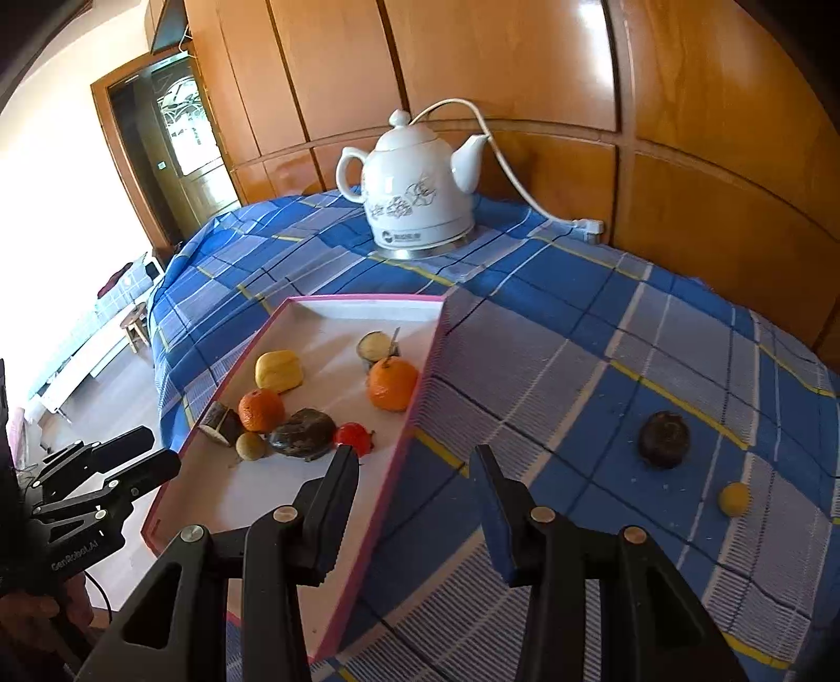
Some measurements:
I need the small yellow fruit at (278, 370) at the dark round fruit at (663, 436). Do I move it left or right in the picture?
Answer:
right
I'm trying to figure out the layout here. Is the orange at (392, 380) on the left or the right of the dark round fruit at (663, 436) in the photo?
Answer:
left
Suppose the small yellow fruit at (278, 370) doesn't move. Would the dark round fruit at (663, 436) have to travel farther from the camera or closer to the camera to reach it?
Answer:
farther
In the photo, is the dark round fruit at (663, 436) right or left of the tray at (217, 491)?
Answer:
right
Suppose the fingers open to 7 cm. Is the orange at (392, 380) narrow enough to slip between them? True or false?
Answer:
true
Direction in the image for moving the orange at (392, 380) to the tray at (217, 491)? Answer up or down.
Answer:
down
